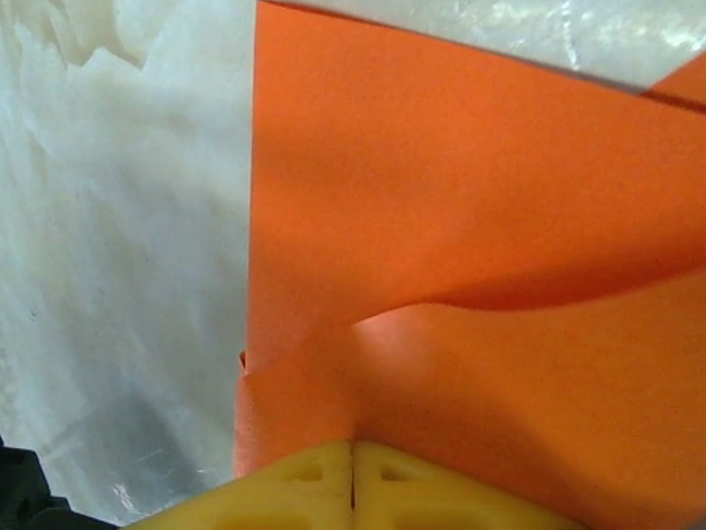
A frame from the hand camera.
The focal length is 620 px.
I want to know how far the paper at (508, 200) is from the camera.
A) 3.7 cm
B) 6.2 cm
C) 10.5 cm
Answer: B
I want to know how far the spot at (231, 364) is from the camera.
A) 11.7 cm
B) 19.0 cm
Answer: A
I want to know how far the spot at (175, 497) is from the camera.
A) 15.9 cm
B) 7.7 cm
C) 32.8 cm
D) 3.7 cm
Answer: A
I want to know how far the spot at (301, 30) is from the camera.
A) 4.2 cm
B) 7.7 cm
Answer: B
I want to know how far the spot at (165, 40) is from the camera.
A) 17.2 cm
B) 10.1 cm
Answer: B
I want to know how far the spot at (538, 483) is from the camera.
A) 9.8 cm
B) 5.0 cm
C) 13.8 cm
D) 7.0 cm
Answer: D
